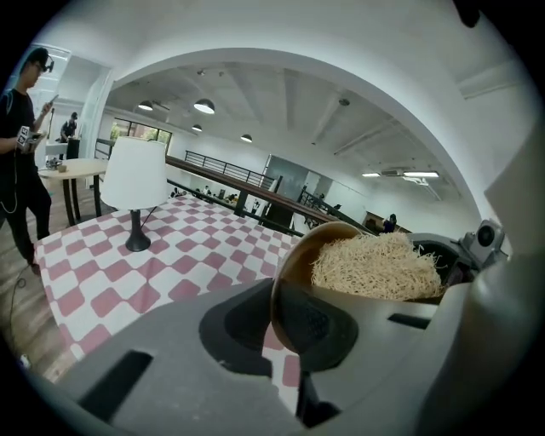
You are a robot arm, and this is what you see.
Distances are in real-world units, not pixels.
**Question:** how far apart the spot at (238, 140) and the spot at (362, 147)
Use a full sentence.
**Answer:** A string stretched from the spot at (238, 140) to the spot at (362, 147) would measure 538.7 centimeters.

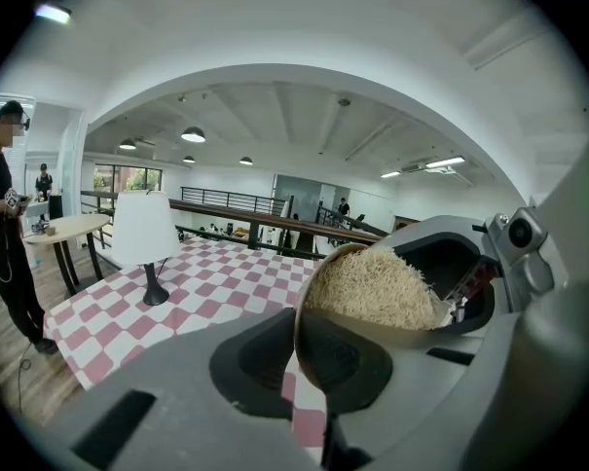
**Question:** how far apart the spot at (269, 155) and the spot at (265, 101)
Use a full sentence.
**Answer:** A string stretched from the spot at (269, 155) to the spot at (265, 101) would measure 278.8 centimeters.

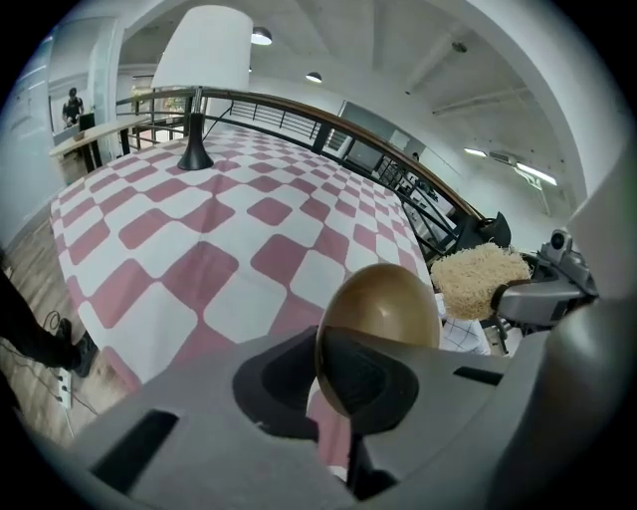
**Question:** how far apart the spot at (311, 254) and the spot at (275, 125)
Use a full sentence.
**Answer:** A string stretched from the spot at (311, 254) to the spot at (275, 125) would measure 704.4 centimeters.

